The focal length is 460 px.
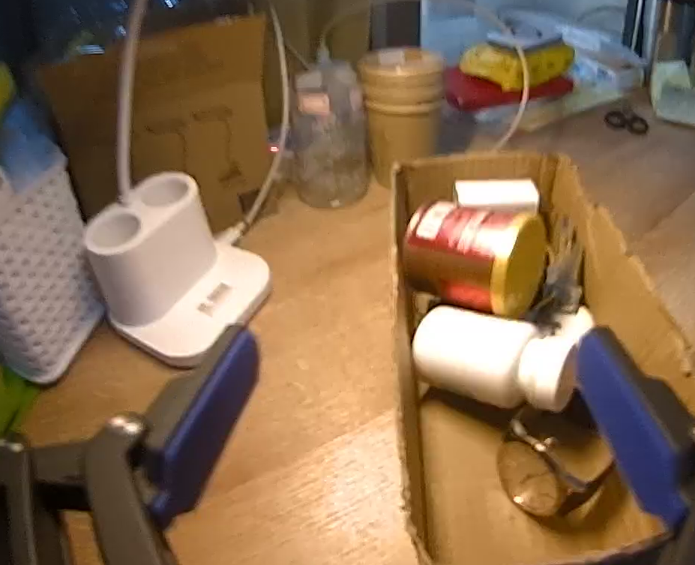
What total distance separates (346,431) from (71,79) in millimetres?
266

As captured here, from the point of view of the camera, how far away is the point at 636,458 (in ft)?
0.237

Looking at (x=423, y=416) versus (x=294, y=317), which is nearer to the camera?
(x=423, y=416)

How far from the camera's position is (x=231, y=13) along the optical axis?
283 mm

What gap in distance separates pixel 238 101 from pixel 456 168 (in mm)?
166

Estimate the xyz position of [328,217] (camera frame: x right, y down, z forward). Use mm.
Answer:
(-16, -53, 378)

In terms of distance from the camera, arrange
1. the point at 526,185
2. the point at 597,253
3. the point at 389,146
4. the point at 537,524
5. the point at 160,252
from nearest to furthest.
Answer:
the point at 537,524
the point at 597,253
the point at 160,252
the point at 526,185
the point at 389,146

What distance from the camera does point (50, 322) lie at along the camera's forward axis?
9.81 inches

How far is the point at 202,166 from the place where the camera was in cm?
33.2

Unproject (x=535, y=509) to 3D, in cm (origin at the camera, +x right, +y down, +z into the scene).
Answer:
(7.8, 10.4, 17.4)

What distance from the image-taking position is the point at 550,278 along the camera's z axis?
0.257 m

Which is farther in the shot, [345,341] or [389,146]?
[389,146]

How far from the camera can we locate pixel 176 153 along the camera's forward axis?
31.5 centimetres

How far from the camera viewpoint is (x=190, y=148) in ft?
1.043

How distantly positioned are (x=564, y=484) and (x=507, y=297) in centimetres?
9.4

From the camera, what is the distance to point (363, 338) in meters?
0.282

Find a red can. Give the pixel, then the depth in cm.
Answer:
(470, 256), 21.6 cm

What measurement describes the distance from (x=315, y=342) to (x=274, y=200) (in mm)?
149
